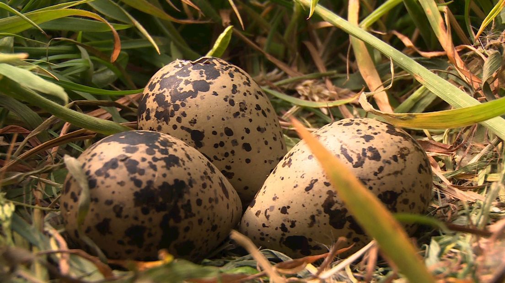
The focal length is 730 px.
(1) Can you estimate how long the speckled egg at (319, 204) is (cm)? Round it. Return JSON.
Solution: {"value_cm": 5}
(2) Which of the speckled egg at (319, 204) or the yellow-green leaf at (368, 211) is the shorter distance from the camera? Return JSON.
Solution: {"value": "yellow-green leaf"}
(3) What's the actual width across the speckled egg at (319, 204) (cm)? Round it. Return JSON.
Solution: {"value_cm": 3}
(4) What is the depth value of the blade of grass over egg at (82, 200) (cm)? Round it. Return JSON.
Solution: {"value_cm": 16}
